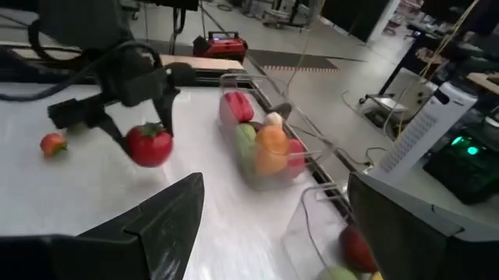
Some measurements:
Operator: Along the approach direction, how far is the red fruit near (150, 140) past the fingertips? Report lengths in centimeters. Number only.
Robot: 25
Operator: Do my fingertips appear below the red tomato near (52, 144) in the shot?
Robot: yes
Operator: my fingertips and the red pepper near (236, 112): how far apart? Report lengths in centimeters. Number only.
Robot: 44
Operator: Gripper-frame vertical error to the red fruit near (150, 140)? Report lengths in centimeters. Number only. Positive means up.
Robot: -7
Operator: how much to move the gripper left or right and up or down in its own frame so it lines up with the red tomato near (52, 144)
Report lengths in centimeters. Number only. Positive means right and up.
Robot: [-32, -8]
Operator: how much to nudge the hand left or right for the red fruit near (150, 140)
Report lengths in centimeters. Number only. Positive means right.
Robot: -16
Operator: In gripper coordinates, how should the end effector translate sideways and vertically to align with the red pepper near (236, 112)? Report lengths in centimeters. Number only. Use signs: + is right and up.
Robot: [-5, -7]
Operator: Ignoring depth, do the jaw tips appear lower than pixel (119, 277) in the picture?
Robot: no
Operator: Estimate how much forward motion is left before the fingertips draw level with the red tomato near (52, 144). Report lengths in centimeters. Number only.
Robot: 27
